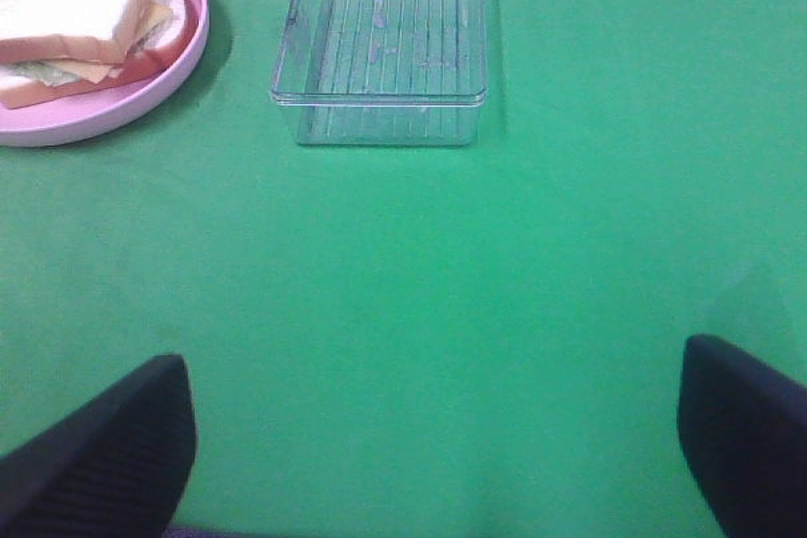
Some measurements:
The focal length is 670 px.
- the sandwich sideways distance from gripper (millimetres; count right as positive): -212
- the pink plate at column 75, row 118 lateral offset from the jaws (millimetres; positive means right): -215
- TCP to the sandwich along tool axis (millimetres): 365
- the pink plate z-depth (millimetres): 424
